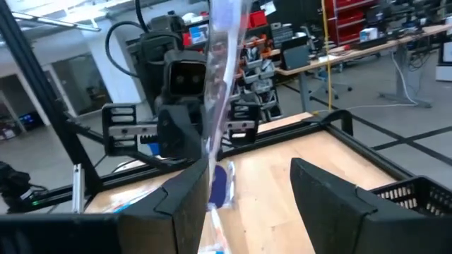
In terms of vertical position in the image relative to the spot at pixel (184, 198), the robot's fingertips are further up.
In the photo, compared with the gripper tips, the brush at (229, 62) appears higher.
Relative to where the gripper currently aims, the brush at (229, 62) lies 9 millimeters to the left and 42 millimeters up.
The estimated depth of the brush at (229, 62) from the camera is 163 millimeters.
